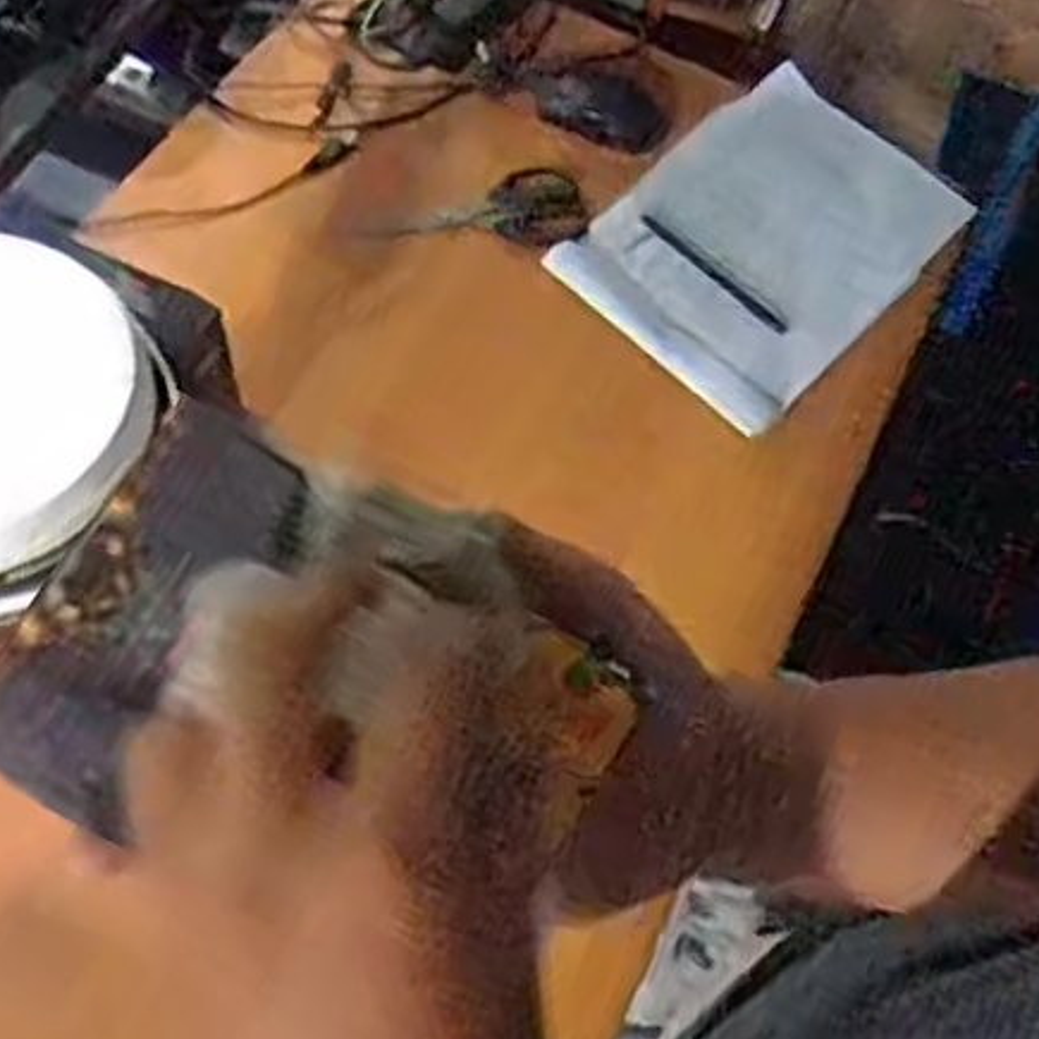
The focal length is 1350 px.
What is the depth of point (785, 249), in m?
1.128
